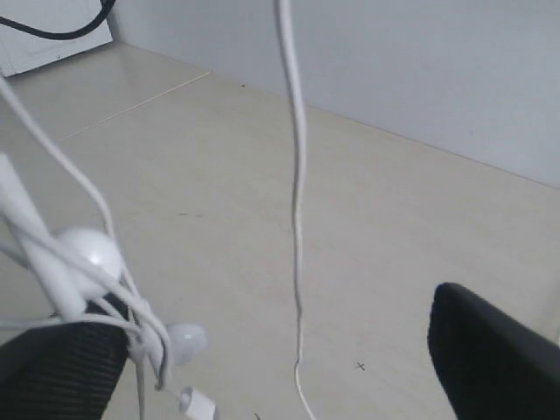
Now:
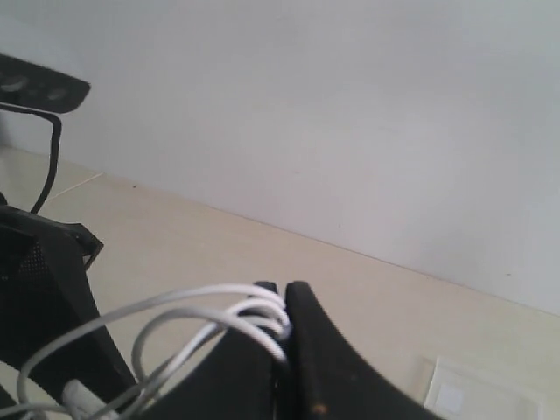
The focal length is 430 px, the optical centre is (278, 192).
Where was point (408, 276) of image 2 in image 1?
[548, 194]
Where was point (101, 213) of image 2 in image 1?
[212, 109]
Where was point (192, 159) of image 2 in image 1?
[306, 56]
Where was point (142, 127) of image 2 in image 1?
[254, 19]
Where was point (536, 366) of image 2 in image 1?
out of view
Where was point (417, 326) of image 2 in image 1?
[558, 246]
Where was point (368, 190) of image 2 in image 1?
[516, 91]
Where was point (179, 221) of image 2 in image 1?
[289, 122]
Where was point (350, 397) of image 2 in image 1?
on the gripper
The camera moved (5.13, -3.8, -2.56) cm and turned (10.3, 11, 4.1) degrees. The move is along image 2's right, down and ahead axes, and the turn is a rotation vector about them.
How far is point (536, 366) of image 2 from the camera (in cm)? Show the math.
Same point in image 1: out of view, so can't triangulate
Estimated depth ≈ 51.6 cm
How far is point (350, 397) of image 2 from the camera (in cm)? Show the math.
Same point in image 1: it moves with the camera, so can't triangulate
Estimated depth ≈ 6.6 cm
